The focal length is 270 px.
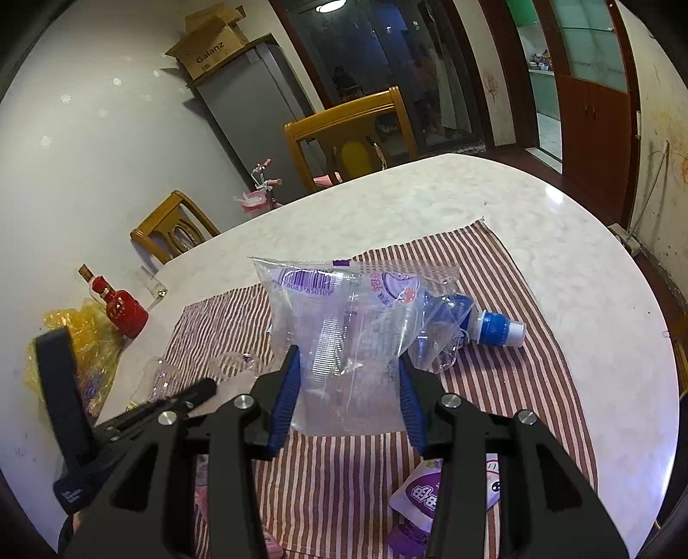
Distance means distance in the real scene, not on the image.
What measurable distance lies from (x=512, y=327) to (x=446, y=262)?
5.78 inches

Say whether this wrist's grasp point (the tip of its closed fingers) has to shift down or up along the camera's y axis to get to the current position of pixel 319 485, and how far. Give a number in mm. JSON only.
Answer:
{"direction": "down", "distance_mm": 146}

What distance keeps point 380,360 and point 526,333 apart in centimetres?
19.4

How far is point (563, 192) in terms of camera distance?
1.382m

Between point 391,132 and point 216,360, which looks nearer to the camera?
point 216,360

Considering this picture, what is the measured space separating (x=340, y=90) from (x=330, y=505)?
268.7cm

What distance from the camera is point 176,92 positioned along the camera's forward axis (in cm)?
110.8

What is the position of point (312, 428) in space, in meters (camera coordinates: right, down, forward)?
(-0.017, 0.071, 0.116)

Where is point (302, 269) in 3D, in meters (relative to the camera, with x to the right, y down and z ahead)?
(-0.022, -0.007, 0.129)

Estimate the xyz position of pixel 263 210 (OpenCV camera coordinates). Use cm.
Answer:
(-49.8, -43.7, 146.2)

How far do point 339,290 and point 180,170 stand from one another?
5.080 ft

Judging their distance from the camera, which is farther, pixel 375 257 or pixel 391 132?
pixel 391 132

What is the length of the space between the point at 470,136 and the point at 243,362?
9.619 ft

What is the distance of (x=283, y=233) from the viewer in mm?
565

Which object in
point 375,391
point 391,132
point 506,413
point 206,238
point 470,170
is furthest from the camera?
point 206,238

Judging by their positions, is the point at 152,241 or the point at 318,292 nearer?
the point at 318,292

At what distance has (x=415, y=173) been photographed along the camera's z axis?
0.546 m

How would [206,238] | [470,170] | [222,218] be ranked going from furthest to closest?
[222,218]
[206,238]
[470,170]

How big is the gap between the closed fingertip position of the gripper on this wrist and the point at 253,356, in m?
0.247

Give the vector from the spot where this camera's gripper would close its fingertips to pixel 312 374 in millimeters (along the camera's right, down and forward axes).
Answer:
(-17, 5, -15)

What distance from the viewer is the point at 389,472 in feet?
0.583

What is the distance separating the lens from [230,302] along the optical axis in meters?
0.446

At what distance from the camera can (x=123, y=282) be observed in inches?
30.00

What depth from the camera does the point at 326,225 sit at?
0.515 m

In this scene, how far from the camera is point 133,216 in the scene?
84.6 cm

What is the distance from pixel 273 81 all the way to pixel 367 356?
5.925 feet

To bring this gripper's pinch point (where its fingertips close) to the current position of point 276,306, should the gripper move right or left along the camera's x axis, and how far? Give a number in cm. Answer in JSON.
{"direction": "left", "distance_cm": 3.7}
